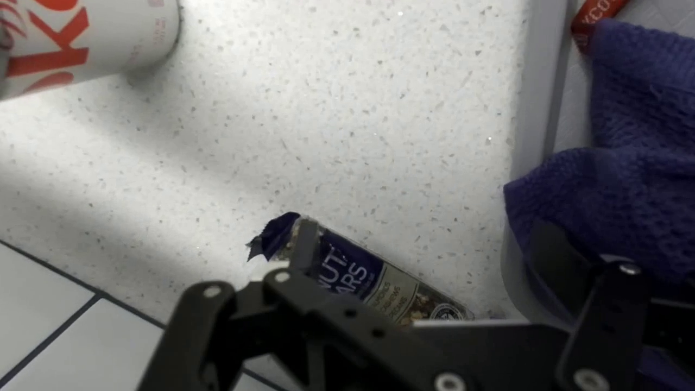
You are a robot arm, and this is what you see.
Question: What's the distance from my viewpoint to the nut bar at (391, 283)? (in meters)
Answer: The depth is 0.226 m.

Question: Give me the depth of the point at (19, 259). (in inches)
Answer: I'd estimate 11.0 in.

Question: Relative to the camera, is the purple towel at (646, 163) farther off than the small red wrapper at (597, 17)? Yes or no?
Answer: No

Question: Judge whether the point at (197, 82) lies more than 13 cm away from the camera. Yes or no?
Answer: Yes

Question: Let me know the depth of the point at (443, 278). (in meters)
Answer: I'd say 0.235 m.

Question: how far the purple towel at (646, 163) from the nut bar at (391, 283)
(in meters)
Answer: Roughly 0.134 m.

